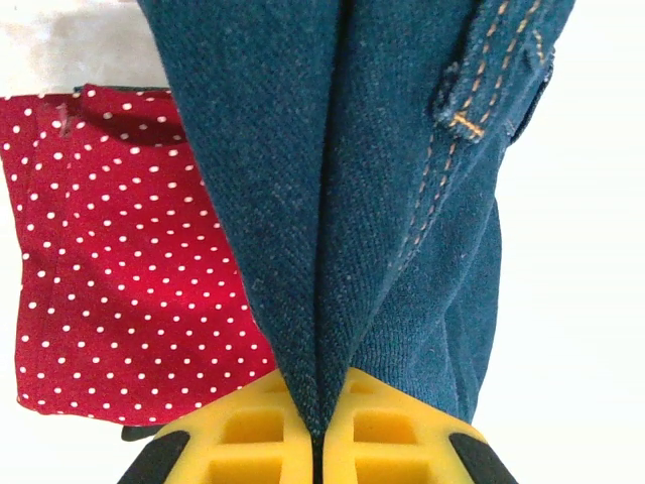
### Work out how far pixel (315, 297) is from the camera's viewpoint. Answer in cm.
7.4 cm.

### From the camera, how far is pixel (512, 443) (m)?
0.326 m.

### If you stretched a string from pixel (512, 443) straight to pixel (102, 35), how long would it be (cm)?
46.3 cm.

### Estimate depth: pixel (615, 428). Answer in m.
0.330 m.

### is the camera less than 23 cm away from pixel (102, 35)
Nope.

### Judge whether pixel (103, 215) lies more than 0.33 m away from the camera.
Nope.

